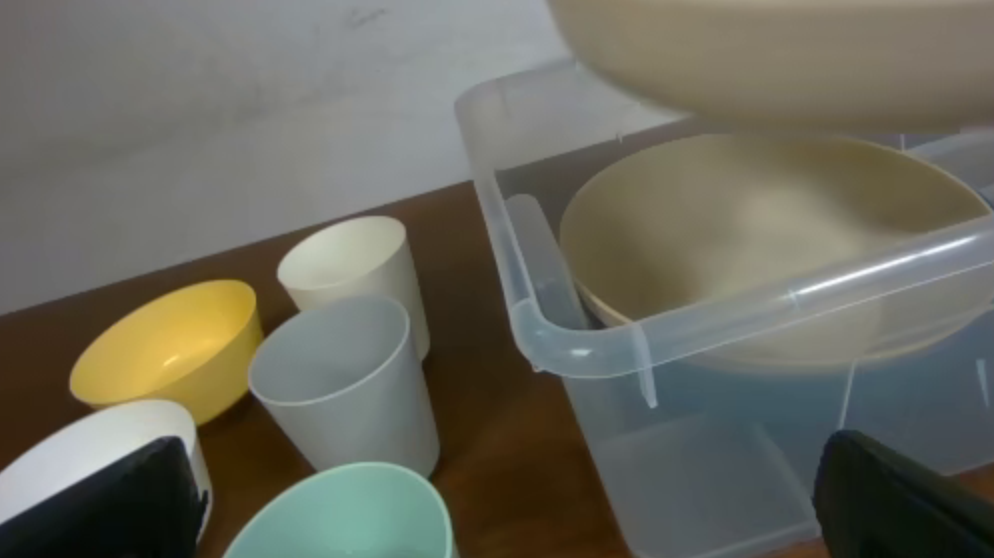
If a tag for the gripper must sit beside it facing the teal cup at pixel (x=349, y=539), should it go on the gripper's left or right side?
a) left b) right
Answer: a
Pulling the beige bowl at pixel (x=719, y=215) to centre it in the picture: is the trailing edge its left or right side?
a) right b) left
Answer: a
